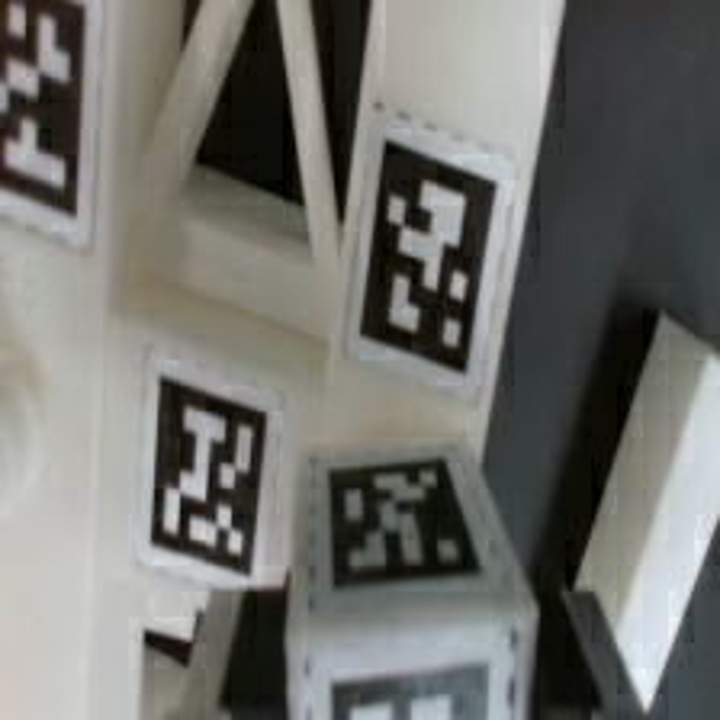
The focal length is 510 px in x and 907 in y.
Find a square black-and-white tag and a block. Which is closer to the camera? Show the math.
Square black-and-white tag: at (210, 445), depth ≈ 9.5 cm
Block: at (657, 512), depth ≈ 17.7 cm
Depths: 9.5 < 17.7
Closer to the camera: square black-and-white tag
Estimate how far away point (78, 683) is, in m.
0.105
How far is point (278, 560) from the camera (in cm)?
9.9
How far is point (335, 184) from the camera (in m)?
0.188
